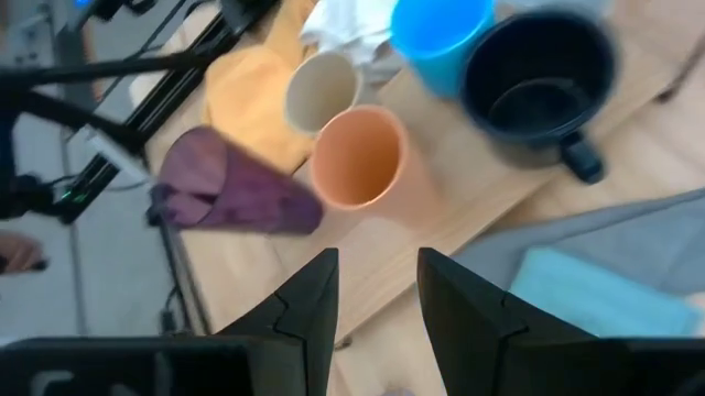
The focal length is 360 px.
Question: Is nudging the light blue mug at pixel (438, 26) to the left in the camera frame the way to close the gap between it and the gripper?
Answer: yes

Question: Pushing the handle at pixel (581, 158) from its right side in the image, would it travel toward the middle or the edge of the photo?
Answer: the middle

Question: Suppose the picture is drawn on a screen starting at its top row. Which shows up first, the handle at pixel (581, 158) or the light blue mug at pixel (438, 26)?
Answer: the light blue mug

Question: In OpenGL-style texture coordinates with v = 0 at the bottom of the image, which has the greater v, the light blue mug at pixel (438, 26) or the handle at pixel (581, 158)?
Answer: the light blue mug

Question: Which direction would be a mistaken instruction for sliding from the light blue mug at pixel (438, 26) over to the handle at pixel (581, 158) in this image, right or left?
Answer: left

